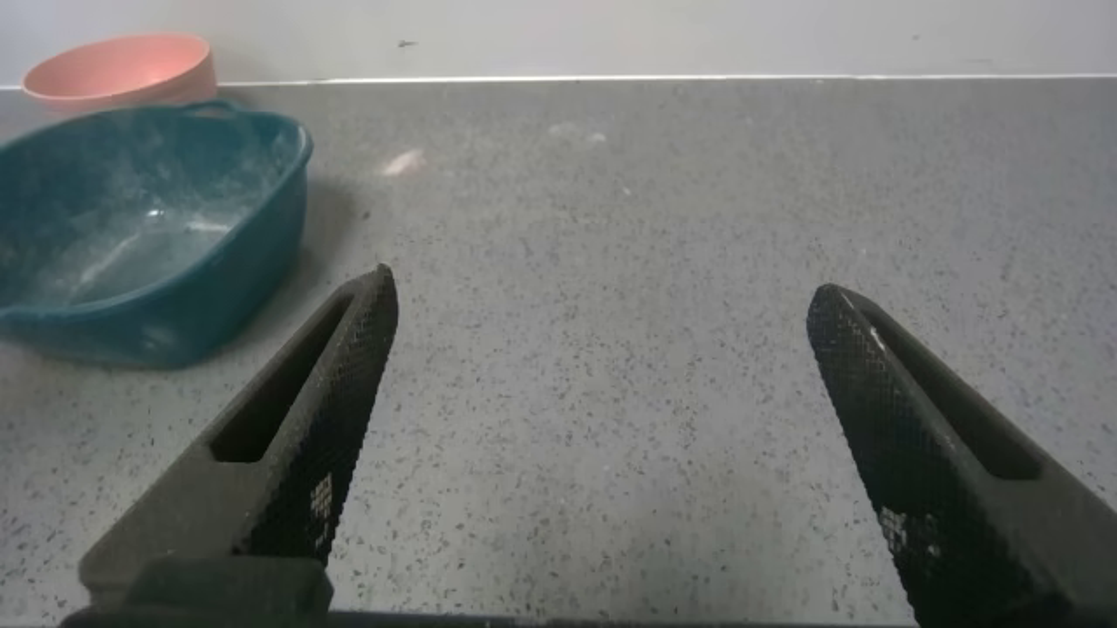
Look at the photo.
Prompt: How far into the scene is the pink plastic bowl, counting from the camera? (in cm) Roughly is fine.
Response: It's roughly 54 centimetres from the lens.

